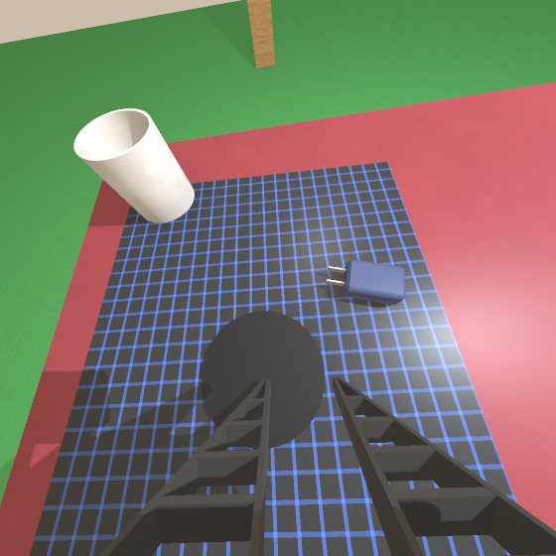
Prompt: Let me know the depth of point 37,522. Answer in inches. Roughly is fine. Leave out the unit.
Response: 6

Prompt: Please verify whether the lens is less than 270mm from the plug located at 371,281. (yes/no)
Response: yes

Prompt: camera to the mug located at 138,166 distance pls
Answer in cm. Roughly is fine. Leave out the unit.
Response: 17

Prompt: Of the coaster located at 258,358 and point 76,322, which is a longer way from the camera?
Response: point 76,322

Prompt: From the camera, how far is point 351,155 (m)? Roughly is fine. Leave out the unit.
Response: 0.25

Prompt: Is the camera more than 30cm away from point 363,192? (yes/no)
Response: no

